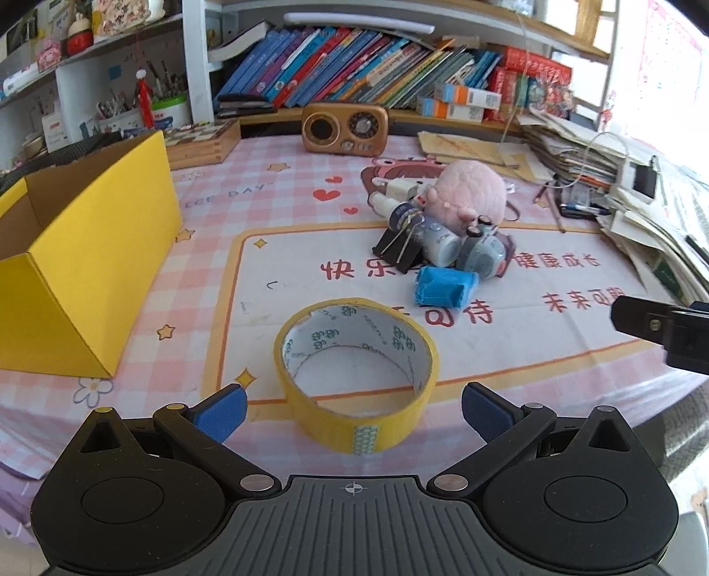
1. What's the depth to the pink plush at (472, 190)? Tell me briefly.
Depth: 29.3 cm.
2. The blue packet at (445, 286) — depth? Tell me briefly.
That's 24.9 cm.
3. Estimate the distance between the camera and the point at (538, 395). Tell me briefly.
The camera is 20.7 cm from the point at (538, 395).
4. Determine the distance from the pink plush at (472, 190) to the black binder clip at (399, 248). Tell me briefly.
It comes to 9.5 cm.
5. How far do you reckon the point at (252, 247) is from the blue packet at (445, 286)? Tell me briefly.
About 18.7 cm apart.
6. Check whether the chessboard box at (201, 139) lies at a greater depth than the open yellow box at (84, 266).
Yes.
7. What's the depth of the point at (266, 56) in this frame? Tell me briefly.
I'd estimate 53.5 cm.
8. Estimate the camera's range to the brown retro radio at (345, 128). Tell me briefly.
46.7 cm or so.
